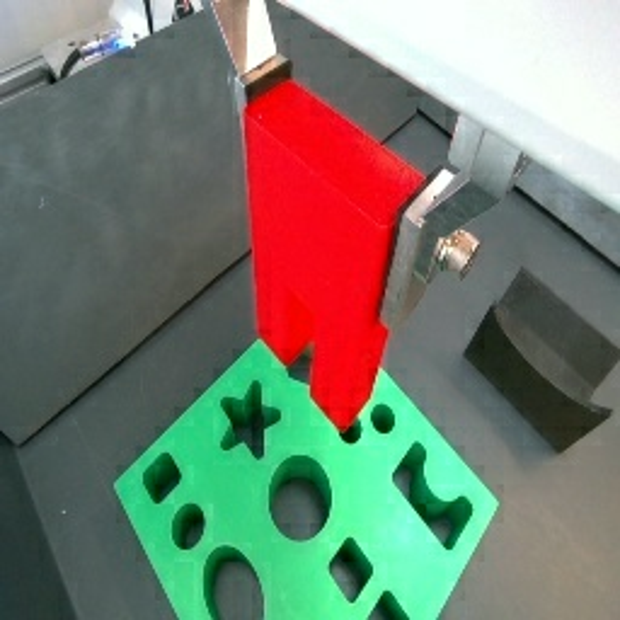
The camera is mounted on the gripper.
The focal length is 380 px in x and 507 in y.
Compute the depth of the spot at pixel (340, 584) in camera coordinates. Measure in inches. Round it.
13 in.

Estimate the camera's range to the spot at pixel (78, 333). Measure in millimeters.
393 mm.

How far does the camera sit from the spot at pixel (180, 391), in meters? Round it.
0.41 m.

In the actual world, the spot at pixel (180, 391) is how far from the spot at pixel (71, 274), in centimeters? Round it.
14 cm.

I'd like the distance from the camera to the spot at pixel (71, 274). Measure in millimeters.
386 mm.

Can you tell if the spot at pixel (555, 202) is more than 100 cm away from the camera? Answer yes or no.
No.

